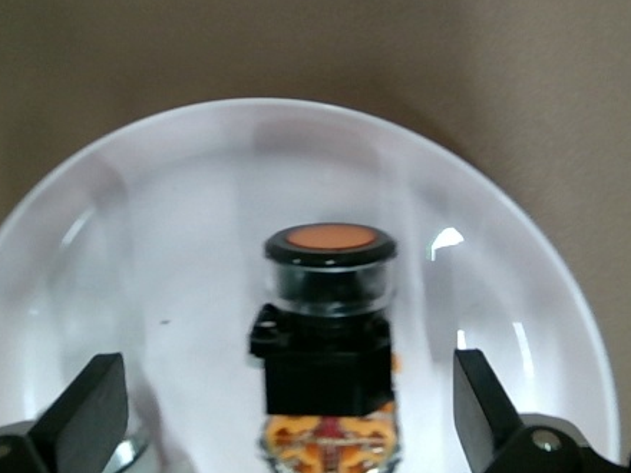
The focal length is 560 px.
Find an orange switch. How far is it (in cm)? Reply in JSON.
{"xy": [327, 350], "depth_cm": 13.5}
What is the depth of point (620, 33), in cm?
15.2
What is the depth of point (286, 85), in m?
0.16
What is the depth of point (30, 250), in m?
0.16
